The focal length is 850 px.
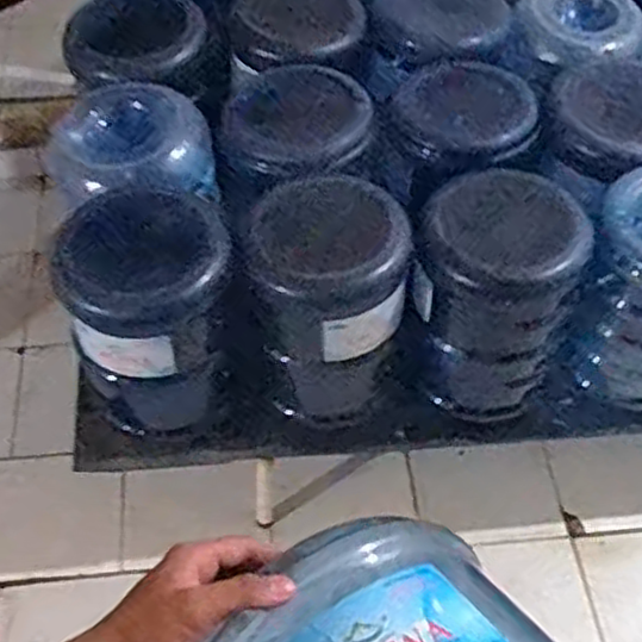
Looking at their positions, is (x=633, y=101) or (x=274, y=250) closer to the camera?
(x=274, y=250)

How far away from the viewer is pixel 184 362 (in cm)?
127.2

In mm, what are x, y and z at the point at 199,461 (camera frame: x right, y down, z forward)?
(-211, 245, 1456)

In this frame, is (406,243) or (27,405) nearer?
(406,243)

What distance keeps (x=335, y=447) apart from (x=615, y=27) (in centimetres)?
91.9

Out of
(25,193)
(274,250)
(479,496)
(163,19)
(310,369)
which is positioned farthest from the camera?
(25,193)

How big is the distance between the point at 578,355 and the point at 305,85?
641 millimetres

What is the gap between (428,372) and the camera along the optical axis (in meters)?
1.408

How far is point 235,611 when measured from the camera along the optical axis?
19.46 inches

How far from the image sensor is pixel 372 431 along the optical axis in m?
1.488

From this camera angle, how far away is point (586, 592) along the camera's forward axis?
1.618 meters

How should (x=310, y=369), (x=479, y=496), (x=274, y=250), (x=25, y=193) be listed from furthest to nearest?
(x=25, y=193) > (x=479, y=496) > (x=310, y=369) > (x=274, y=250)

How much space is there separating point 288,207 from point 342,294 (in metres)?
0.161

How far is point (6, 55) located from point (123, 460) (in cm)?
133.6

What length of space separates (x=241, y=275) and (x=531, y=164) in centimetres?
52.2

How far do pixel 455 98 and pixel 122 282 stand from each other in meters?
0.658

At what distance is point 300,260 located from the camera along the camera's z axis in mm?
1236

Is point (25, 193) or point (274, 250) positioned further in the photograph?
point (25, 193)

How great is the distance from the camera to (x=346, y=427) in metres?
1.466

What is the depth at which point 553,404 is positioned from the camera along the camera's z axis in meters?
1.472

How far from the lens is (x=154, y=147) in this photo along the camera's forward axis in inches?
53.19

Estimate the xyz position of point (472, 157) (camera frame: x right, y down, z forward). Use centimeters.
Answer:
(24.5, -26.3, 139.4)

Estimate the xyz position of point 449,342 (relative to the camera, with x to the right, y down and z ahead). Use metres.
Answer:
(0.207, 0.035, 1.363)
